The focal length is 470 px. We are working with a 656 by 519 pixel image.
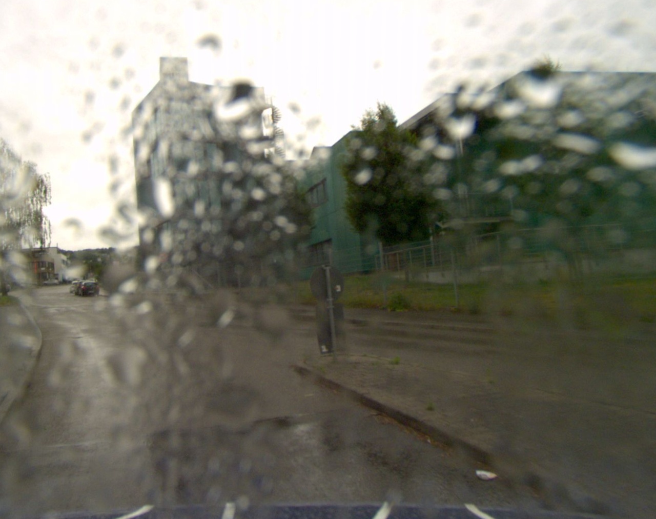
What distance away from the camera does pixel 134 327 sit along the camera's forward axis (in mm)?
14351

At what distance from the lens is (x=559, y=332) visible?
1240 cm

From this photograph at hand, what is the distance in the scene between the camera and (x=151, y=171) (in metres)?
49.1

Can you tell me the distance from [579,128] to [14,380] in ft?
47.0

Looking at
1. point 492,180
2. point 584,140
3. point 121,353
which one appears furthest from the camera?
point 492,180

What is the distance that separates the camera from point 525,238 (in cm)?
1934

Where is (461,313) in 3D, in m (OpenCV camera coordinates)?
(3.47, 1.51, 14.04)

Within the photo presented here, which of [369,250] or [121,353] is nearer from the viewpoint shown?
[121,353]

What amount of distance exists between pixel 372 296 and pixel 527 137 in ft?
24.5

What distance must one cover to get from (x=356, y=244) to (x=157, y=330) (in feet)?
52.6

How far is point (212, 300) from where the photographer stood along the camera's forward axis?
26118mm

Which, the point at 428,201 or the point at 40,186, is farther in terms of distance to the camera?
the point at 40,186

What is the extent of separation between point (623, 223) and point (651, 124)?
12.5ft

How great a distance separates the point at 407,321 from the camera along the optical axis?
1532 cm

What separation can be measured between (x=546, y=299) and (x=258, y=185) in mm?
16953

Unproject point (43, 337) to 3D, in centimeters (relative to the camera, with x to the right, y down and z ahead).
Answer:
(-818, 225, 1194)

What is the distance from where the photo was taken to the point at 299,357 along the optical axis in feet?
28.5

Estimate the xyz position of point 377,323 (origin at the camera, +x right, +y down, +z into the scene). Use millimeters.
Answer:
(1160, 1767, 13225)

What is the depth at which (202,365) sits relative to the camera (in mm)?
7916

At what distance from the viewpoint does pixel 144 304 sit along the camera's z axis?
25928mm

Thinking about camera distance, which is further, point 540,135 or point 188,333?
point 540,135

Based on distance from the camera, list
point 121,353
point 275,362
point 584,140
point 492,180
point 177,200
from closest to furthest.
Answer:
point 275,362 < point 121,353 < point 584,140 < point 492,180 < point 177,200

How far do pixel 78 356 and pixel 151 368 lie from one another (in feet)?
7.86
